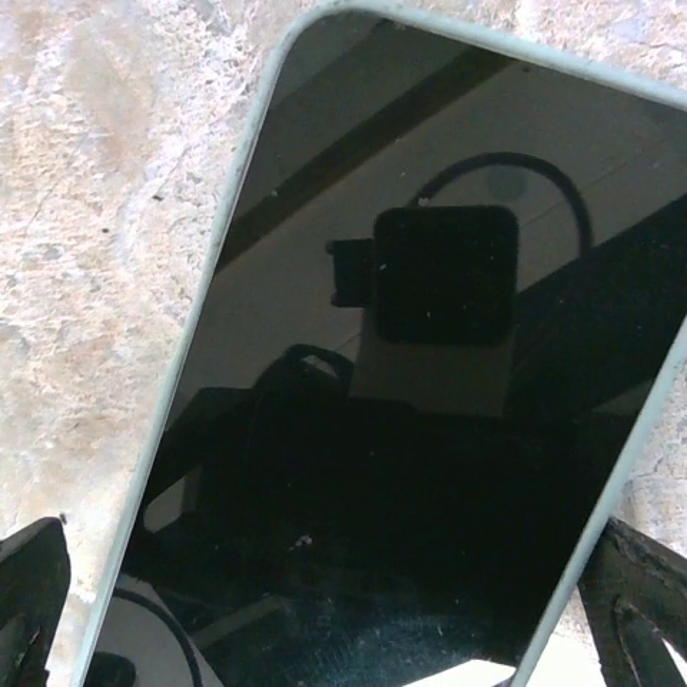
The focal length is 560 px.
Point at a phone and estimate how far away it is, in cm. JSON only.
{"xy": [481, 236], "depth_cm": 8.7}
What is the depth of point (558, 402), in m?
0.087
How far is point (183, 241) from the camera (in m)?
0.102
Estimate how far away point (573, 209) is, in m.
0.084
